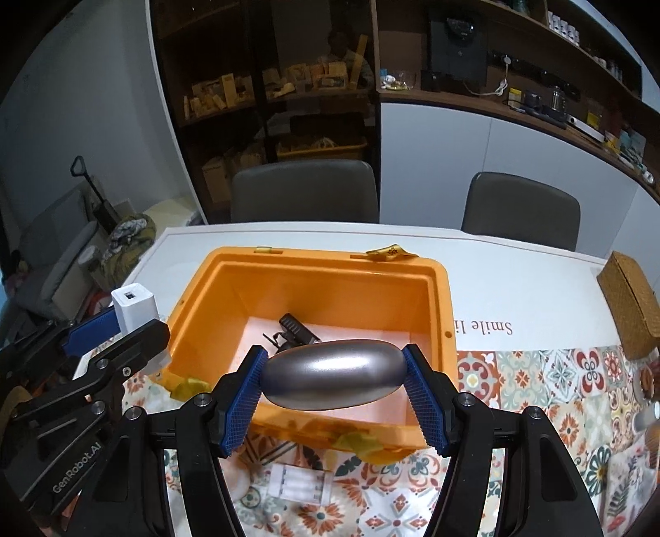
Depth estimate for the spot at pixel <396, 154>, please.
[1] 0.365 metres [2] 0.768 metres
2

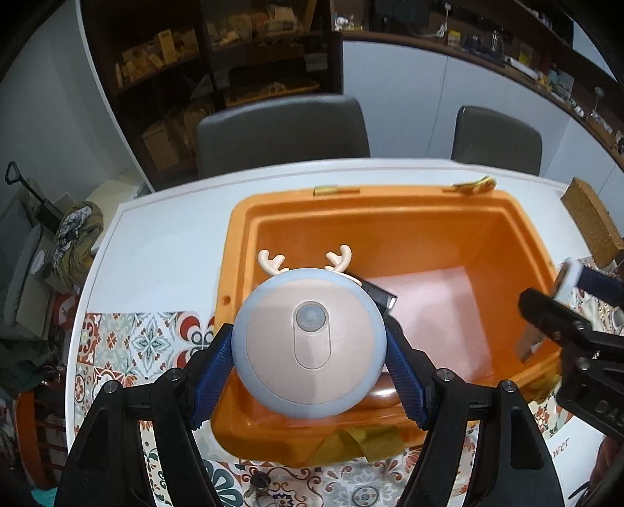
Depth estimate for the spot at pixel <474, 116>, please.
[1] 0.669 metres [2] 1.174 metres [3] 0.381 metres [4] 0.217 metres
3

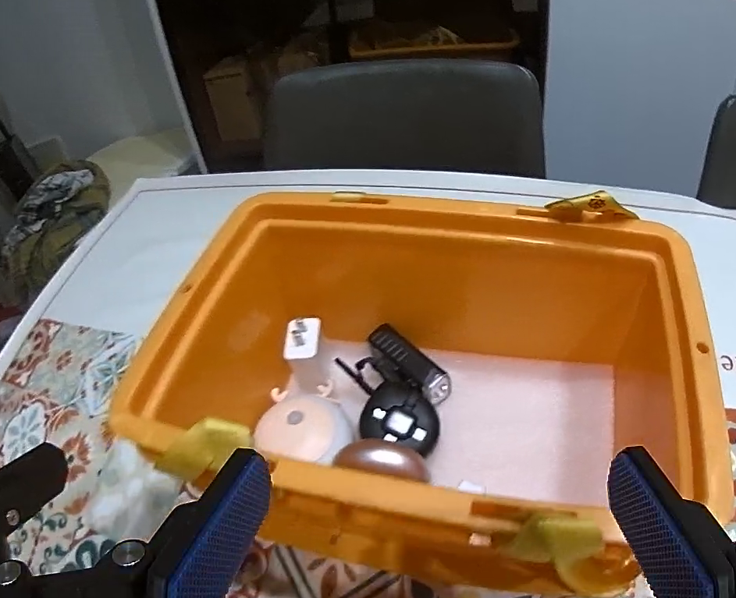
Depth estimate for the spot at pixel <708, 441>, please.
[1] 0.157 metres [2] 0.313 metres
1

